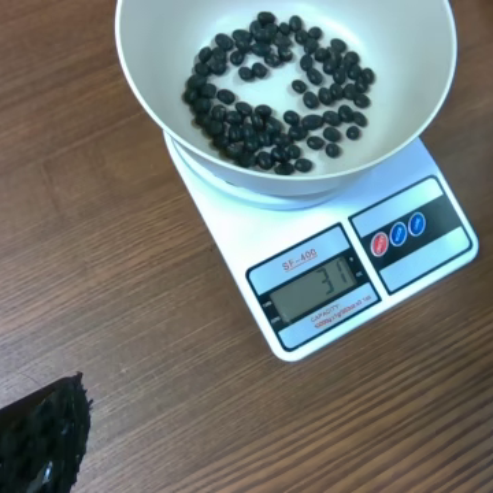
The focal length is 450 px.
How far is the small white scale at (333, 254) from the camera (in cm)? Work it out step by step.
Real size ≈ 14.9 cm
Opposite edges: (222, 252), (423, 146)
Size in the image = √((423 − 222)² + (252 − 146)²) = 227 px
Distance = focal length × real size ÷ size in the image = 450 × 14.9 ÷ 227 = 29.5 cm
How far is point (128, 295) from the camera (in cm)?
27.8
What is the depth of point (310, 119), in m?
0.270
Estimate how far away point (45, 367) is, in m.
0.263
